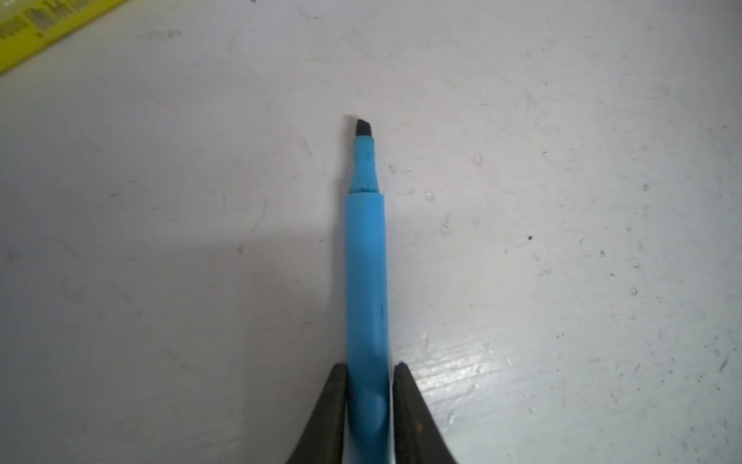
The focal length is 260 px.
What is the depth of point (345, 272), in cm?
9.1
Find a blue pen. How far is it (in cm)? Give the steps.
Pixel: (367, 332)
Endpoints: (346, 292), (386, 291)
Apparent span = √((386 - 346)² + (292 - 291)²) = 40 px
Real span ≈ 1.4 cm
Distance = focal length · real span / apparent span = 260 · 1.4 / 40 = 9.1 cm
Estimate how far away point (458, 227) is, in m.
0.10
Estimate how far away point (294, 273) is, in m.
0.09
